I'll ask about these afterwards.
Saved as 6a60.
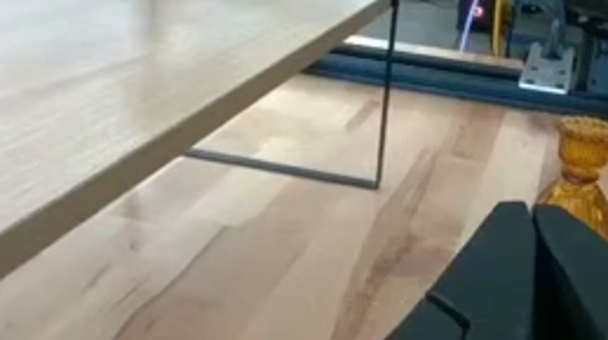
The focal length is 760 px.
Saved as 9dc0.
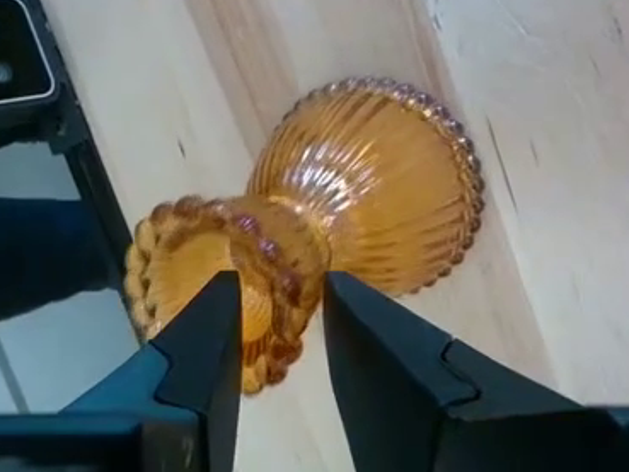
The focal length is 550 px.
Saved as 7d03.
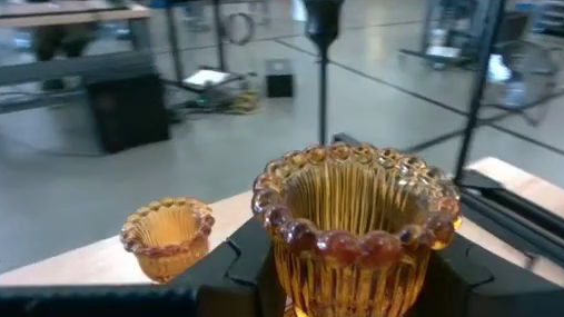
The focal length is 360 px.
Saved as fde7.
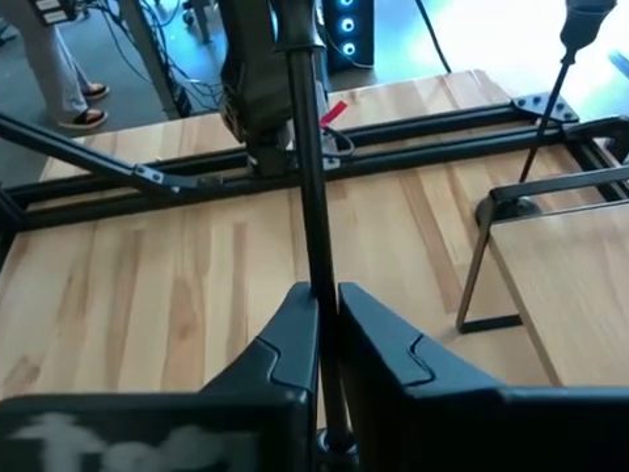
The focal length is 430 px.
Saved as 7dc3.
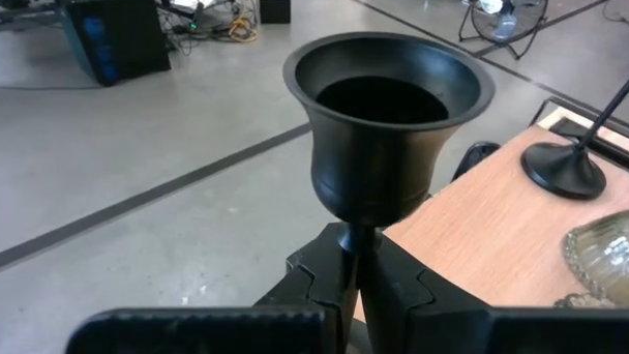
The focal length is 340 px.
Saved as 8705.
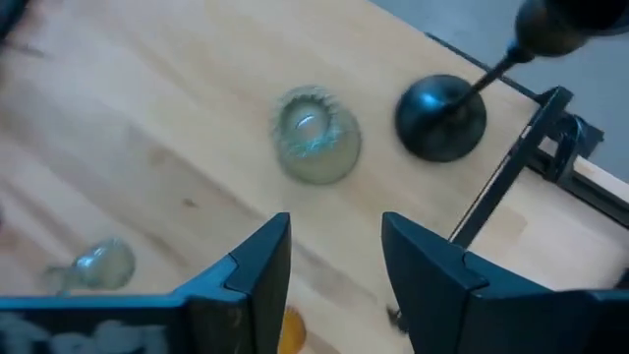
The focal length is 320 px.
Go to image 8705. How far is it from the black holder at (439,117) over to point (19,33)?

It's about 0.594 metres.

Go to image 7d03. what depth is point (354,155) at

It's roughly 0.091 metres from the lens.

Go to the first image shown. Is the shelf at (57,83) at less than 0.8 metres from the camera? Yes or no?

Yes

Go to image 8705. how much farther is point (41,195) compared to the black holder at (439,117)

Close to 0.218 metres.

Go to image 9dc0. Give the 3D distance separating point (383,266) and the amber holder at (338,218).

0.019 metres

